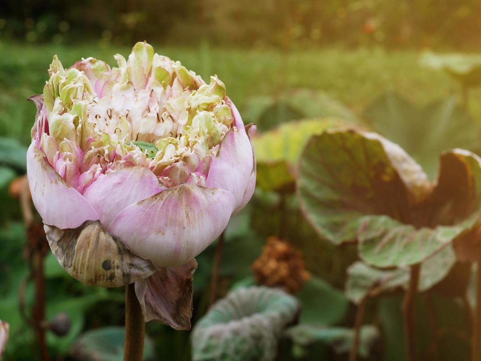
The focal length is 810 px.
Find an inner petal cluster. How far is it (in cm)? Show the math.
Location: (132, 118)
Edge pixels: (38, 118), (231, 118)
Apparent span = 231 - 38 = 193 px
Actual span ≈ 12.6 cm
Depth = focal length × actual span / apparent span = 810 × 12.6 / 193 = 52.9 cm
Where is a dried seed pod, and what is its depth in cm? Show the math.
Location: (280, 266)
Edge pixels: (262, 251), (302, 283)
Apparent span = √((302 - 262)² + (283 - 251)²) = 51 px
Actual span ≈ 6.6 cm
Depth = focal length × actual span / apparent span = 810 × 6.6 / 51 = 104.8 cm
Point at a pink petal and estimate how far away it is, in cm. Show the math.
Location: (174, 223)
Edge pixels: (113, 234), (233, 206)
Apparent span = √((233 - 113)² + (234 - 206)²) = 123 px
Actual span ≈ 7.4 cm
Depth = focal length × actual span / apparent span = 810 × 7.4 / 123 = 48.7 cm
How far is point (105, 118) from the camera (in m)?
0.535
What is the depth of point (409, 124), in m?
1.454
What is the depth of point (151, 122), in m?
0.542
